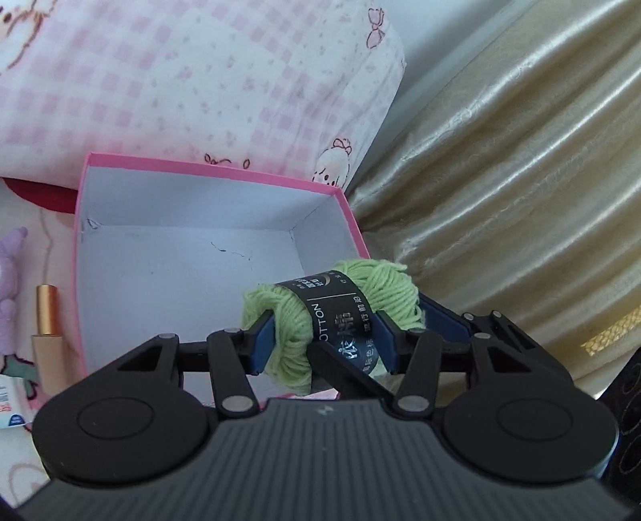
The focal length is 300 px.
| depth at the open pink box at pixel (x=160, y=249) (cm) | 29.0 |
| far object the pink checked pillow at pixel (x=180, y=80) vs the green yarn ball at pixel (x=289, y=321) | pink checked pillow |
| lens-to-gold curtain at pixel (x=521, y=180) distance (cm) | 47.3 |
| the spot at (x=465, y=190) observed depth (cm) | 53.4 |
